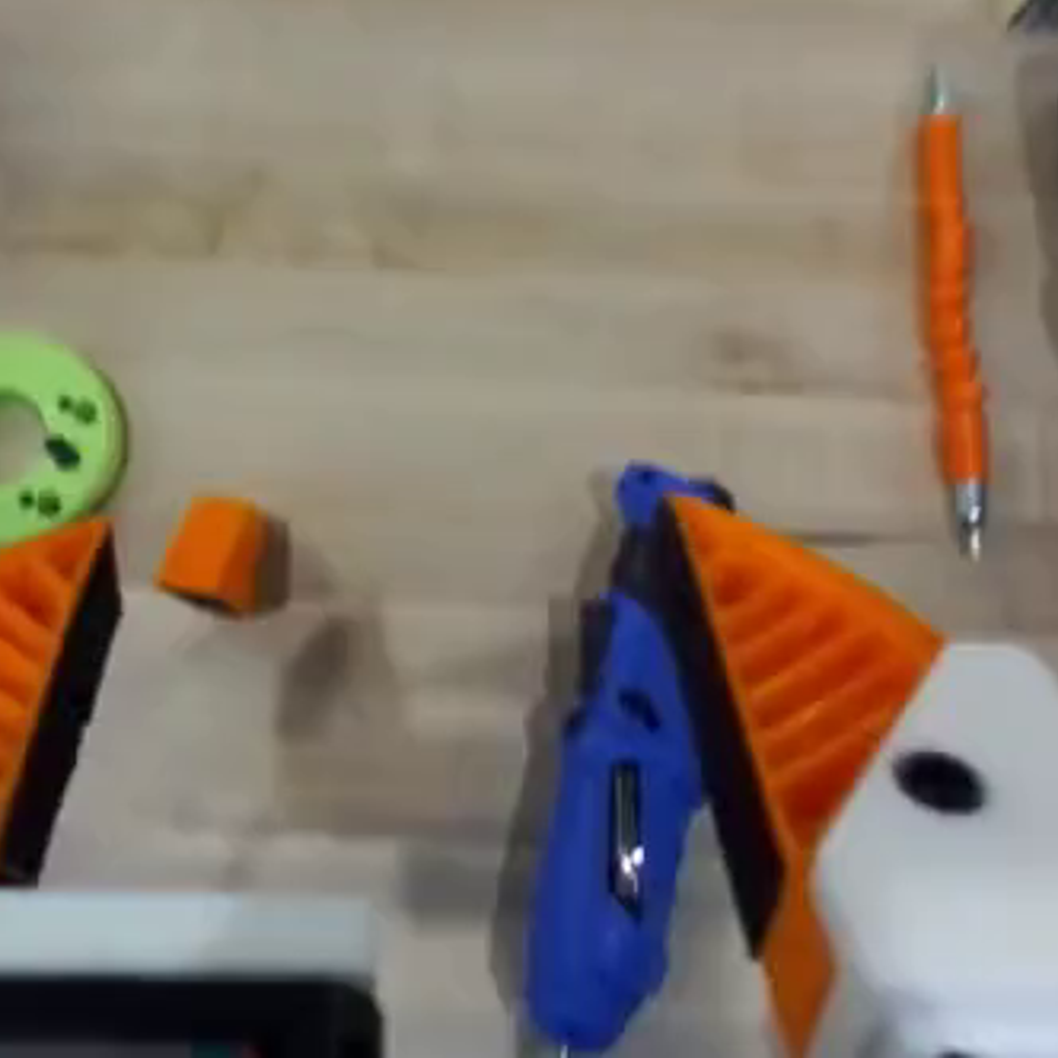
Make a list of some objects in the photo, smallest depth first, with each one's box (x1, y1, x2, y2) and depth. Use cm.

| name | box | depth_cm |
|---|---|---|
| orange block | [156, 497, 271, 615] | 37.3 |
| blue screwdriver | [526, 465, 733, 1055] | 39.2 |
| orange pen | [918, 70, 988, 558] | 45.1 |

